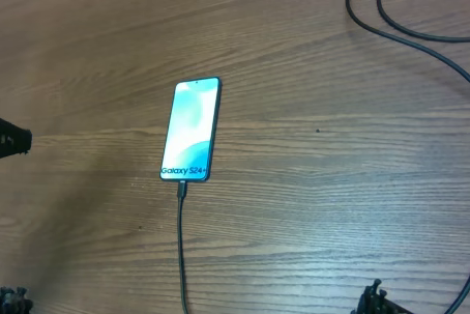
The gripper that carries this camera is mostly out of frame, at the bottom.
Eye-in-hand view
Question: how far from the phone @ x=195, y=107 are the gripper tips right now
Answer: approximately 42.3 cm

